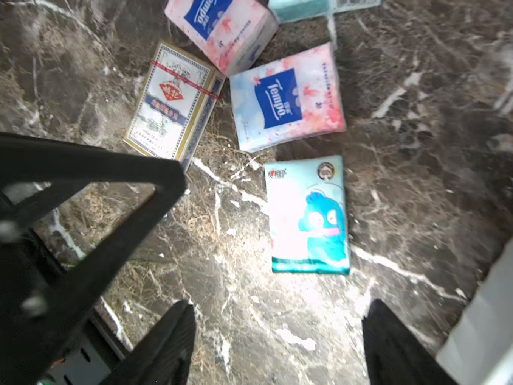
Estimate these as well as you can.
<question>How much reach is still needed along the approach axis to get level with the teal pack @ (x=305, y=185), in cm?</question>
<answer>8.1 cm</answer>
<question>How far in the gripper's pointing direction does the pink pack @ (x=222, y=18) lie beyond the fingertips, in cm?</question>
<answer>14.2 cm</answer>
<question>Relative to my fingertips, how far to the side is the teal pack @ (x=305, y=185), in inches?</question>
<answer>Right 0.7 in</answer>
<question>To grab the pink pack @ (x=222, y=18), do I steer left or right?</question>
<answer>Left</answer>
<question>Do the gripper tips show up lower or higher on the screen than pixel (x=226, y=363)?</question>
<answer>Higher</answer>
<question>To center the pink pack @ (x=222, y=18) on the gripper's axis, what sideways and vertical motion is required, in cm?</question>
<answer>Left 3.9 cm, up 9.3 cm</answer>
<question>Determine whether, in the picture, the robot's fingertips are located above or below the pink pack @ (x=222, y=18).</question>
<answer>Below</answer>
